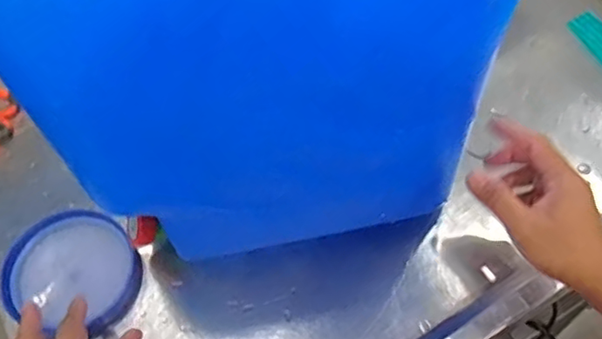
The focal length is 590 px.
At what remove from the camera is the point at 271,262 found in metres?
0.565

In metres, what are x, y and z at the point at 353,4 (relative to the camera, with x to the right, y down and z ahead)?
(0.028, -0.088, 0.317)

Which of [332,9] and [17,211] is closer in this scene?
[332,9]

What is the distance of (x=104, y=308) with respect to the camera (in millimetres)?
558

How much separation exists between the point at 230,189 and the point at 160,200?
0.053m

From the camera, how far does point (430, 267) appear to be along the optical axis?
55.6 cm

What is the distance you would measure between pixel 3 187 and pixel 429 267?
44.5cm

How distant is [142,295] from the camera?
1.858 feet

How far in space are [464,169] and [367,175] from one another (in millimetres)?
220

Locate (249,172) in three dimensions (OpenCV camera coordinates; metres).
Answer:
(-0.036, 0.002, 0.415)

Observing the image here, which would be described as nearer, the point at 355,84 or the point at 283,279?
the point at 355,84

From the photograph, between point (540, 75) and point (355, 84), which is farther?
point (540, 75)

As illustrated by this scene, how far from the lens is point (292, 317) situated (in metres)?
0.545

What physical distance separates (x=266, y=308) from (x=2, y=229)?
28.7 centimetres

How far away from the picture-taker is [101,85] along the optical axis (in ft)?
1.093

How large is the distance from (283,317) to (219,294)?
6.4 cm

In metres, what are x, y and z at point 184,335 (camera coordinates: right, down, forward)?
(-0.107, 0.152, 0.542)

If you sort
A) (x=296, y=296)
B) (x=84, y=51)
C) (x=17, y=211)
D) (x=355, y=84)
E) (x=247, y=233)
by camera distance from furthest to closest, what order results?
(x=17, y=211), (x=296, y=296), (x=247, y=233), (x=355, y=84), (x=84, y=51)

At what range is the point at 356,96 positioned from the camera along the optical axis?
35.6 centimetres

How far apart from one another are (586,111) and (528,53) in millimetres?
91

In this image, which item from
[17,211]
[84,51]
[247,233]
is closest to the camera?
[84,51]

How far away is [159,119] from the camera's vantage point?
361 millimetres

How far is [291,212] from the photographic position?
1.547ft
